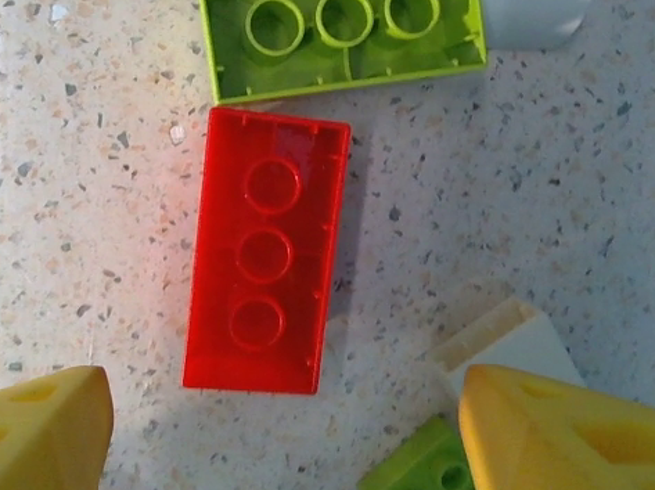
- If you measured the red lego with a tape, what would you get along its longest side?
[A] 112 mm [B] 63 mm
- B
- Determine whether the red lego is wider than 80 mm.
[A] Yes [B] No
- B
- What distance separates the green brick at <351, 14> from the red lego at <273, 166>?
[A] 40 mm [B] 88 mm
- A
